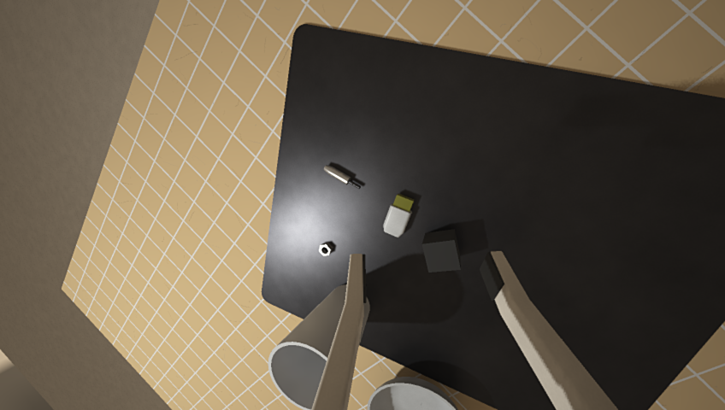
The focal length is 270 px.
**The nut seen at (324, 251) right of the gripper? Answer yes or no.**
No

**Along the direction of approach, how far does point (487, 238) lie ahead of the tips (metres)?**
About 0.078 metres

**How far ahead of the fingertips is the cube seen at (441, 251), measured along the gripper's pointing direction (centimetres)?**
About 6.3 centimetres

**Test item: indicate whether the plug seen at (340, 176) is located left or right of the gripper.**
Left

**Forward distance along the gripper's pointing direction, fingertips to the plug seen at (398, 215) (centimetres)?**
About 10.2 centimetres

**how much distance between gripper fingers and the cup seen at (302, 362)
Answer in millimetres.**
About 197 millimetres

